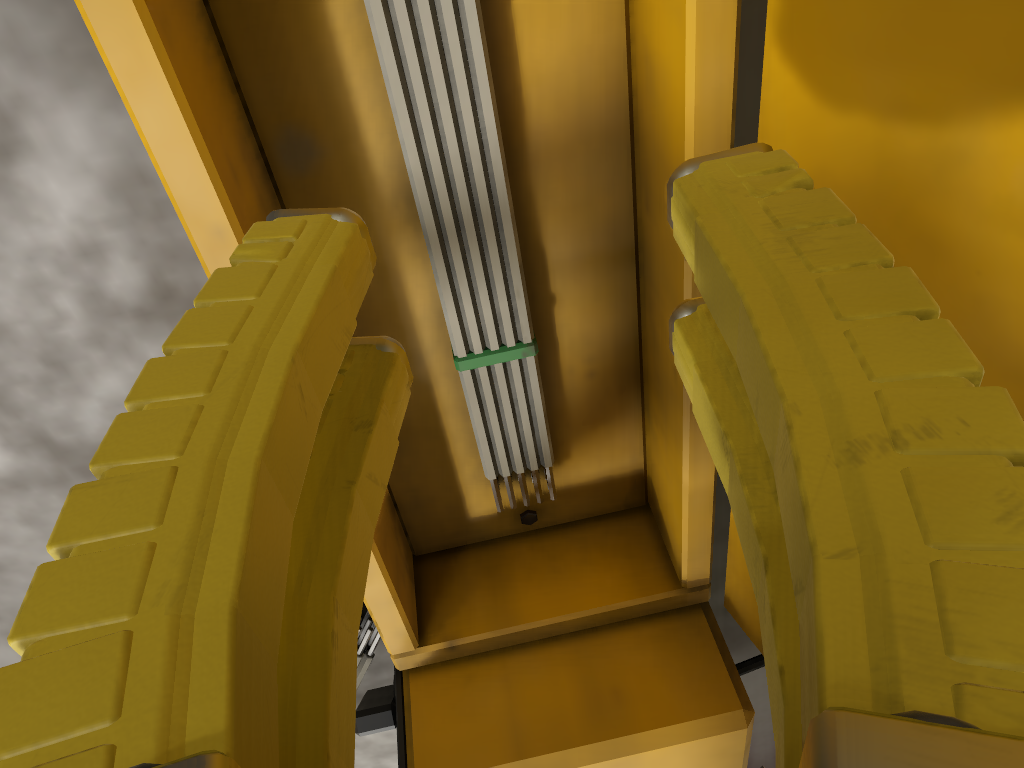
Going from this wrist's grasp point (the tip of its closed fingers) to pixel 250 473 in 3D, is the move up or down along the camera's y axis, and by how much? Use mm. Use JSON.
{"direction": "down", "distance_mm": 28}

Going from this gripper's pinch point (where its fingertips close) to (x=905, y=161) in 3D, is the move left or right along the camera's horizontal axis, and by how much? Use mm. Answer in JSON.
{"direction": "right", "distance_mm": 85}

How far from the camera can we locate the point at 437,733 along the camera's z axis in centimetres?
34.5

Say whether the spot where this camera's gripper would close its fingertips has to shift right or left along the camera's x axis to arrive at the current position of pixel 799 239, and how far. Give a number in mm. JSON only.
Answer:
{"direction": "right", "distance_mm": 37}

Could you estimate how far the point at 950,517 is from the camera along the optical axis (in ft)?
0.224

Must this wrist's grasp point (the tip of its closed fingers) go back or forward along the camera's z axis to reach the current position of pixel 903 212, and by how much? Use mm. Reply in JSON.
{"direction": "forward", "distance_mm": 28}

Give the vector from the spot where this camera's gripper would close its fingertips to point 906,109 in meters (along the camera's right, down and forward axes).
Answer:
(0.083, -0.042, 0.017)

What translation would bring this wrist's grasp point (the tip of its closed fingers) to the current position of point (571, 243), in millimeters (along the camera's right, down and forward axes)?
(20, -38, 149)

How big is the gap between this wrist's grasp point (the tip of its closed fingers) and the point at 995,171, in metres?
0.096

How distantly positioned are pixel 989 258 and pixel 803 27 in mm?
71

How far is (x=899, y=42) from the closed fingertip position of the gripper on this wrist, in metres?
0.097

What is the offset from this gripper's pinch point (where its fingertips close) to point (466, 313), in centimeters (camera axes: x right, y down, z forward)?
(-2.0, -1.0, 13.9)

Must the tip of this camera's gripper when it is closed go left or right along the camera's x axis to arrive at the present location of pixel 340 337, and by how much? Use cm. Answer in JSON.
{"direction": "left", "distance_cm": 3.1}

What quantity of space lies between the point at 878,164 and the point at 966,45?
34 mm

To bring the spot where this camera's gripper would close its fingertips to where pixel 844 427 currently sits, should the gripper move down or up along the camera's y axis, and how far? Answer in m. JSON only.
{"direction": "down", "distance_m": 0.022}

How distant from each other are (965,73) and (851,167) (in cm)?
3.8

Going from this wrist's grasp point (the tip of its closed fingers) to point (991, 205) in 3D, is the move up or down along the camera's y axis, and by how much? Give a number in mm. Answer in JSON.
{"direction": "up", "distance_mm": 19}

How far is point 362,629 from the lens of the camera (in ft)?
1.488

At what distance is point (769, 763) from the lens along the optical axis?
0.696m

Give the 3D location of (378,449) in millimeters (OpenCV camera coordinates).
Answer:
(-25, 12, 138)
